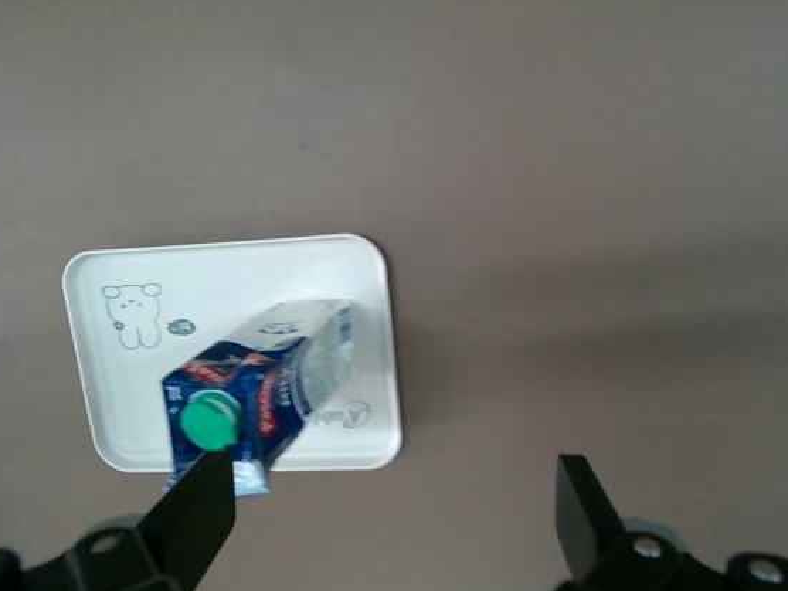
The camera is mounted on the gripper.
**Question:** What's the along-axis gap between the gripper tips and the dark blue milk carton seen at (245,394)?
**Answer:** ~5.6in

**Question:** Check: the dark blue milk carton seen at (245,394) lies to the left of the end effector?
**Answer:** Yes

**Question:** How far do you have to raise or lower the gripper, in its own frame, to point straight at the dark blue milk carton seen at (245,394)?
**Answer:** Down 1.1in

